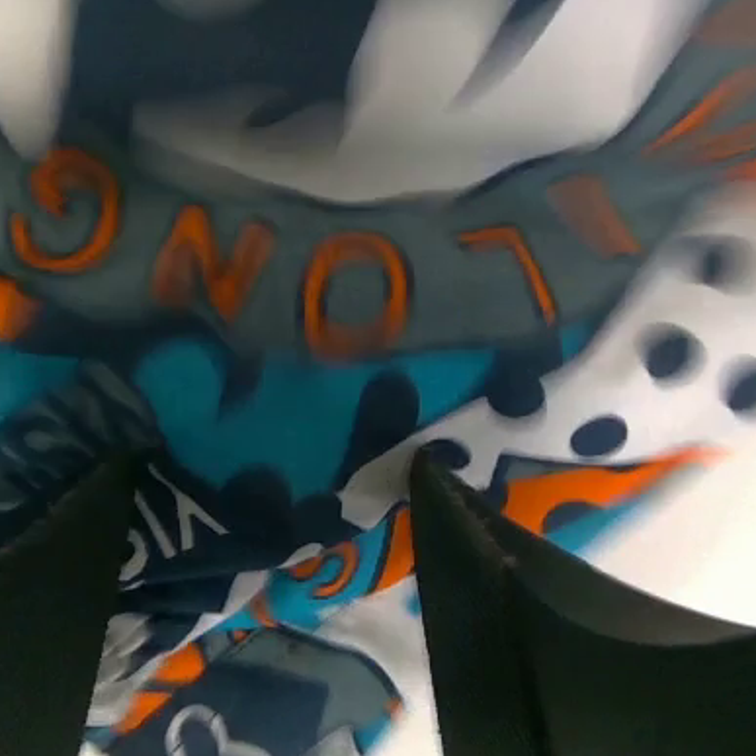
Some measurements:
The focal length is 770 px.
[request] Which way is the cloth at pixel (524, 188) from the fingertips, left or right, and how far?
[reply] Right: 1.8 inches
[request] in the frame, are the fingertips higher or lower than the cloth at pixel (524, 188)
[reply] Lower
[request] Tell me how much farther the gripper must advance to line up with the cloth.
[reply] 1.1 inches
